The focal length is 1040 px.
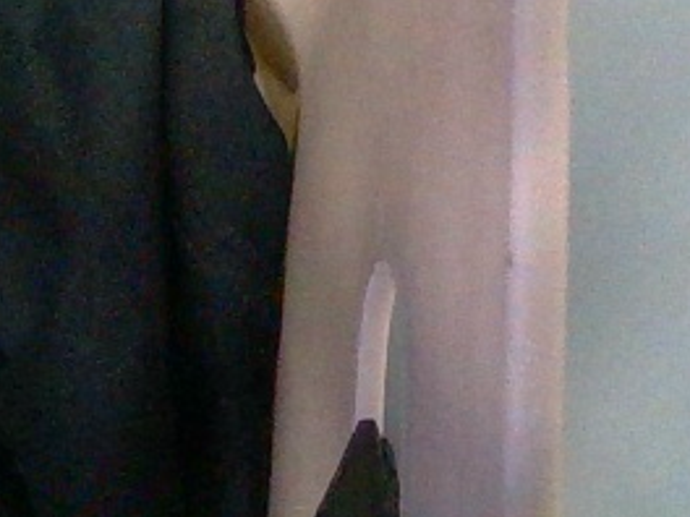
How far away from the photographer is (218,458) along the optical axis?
18.8 centimetres

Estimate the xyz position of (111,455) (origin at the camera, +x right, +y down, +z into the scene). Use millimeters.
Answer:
(-40, 34, 178)

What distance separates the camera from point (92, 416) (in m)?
0.179

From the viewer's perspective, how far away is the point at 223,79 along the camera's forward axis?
0.195 meters

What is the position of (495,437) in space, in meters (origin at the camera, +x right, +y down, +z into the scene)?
(0.009, 0.011, 0.066)

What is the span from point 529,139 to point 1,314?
142mm

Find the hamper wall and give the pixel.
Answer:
[456, 97]

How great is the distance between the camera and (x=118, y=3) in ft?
0.622

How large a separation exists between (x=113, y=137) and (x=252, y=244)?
32 millimetres

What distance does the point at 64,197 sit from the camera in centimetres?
18.7

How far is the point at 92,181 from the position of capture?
0.185 m

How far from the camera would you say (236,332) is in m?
0.191

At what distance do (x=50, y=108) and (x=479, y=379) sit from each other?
142mm

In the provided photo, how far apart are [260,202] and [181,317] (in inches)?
1.01

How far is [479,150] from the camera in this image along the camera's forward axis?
72mm
